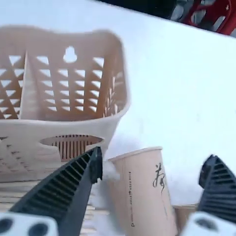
more remote of the paper cup seen at [142, 192] and the beige slotted basket seen at [39, 112] - The beige slotted basket
point-to-point distance the paper cup seen at [142, 192]–the beige slotted basket seen at [39, 112] - 14cm
camera-to-spot at pixel [109, 222] distance - 26cm
far object the spot at pixel [221, 89] vs the spot at pixel [115, 50] - The spot at pixel [221, 89]
depth reading for the spot at pixel [78, 167] - 11cm
the spot at pixel [4, 94] z distance from camera - 23cm
line length the spot at pixel [228, 87] to the spot at pixel [109, 222] - 28cm
